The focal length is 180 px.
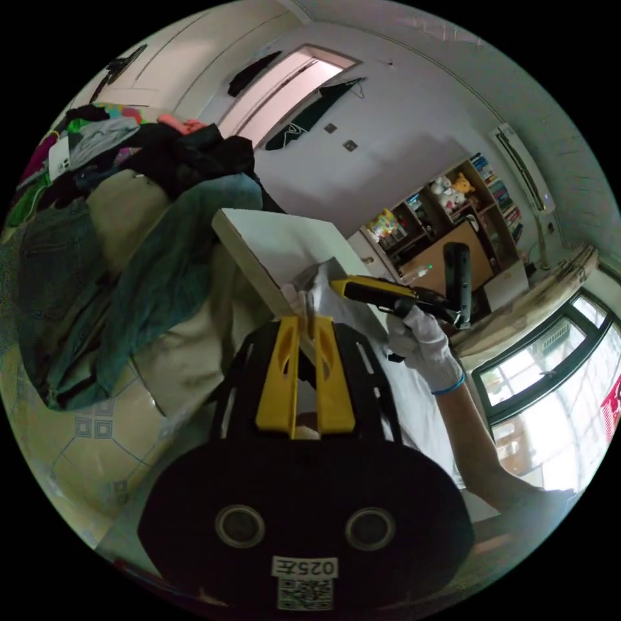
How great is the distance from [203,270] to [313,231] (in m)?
0.227

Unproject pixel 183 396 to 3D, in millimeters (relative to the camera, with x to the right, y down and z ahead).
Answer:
(-220, 135, 245)

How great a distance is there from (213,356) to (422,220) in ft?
5.384

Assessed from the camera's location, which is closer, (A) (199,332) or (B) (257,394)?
(B) (257,394)

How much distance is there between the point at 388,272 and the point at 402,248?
0.360 metres

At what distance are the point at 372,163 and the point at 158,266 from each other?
1720 mm

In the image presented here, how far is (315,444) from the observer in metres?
0.049

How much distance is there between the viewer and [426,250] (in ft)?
3.818

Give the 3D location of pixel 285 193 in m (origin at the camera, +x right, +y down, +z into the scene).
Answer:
(-0.268, -1.221, 1.541)

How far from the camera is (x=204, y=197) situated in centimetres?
26.9

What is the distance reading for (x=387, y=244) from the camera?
4.525 feet

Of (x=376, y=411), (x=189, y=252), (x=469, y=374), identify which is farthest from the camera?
(x=469, y=374)

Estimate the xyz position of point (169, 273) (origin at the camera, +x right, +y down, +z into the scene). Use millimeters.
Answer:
(-227, -67, 229)

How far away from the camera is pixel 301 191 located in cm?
148.9

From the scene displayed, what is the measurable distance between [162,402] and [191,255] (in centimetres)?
25.4

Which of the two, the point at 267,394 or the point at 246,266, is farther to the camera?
the point at 246,266

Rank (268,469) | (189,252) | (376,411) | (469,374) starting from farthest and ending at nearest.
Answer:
(469,374) → (189,252) → (376,411) → (268,469)

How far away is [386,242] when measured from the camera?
53.83 inches

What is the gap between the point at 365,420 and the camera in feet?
0.199

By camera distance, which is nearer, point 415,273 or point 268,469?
point 268,469

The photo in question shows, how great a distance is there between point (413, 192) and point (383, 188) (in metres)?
0.273

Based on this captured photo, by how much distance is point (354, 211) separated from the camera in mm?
1422

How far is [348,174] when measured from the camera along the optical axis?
127.9 centimetres
